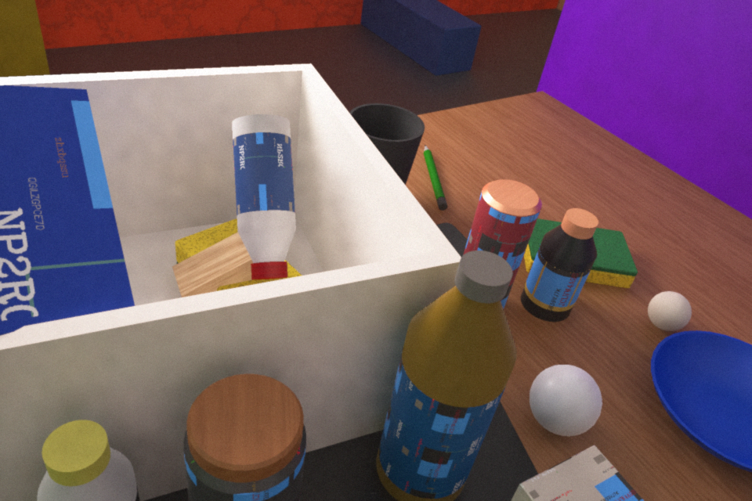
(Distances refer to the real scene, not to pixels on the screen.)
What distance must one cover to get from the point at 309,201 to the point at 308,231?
0.036m

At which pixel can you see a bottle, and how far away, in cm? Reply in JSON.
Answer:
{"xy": [448, 384], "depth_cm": 36.3}

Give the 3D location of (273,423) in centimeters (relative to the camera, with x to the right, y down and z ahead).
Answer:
(-5.4, 9.2, 33.2)

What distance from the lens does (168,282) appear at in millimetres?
586

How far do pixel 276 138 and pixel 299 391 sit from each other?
211mm

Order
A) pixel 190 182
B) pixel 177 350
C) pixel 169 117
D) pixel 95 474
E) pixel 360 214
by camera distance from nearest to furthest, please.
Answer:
pixel 95 474
pixel 177 350
pixel 360 214
pixel 169 117
pixel 190 182

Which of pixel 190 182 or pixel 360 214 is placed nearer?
pixel 360 214

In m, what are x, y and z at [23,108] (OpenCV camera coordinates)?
(-0.213, -0.086, 0.379)

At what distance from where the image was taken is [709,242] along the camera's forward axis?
77.3cm

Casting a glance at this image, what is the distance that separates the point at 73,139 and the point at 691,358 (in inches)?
21.65

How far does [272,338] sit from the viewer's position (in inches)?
14.75

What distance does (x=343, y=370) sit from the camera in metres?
0.425

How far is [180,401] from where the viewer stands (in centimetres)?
37.7

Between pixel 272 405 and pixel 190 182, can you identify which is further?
pixel 190 182

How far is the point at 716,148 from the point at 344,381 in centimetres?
67.2

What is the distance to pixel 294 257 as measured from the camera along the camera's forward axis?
2.090ft

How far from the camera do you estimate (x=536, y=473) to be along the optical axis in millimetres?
485

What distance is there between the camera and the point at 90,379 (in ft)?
1.104
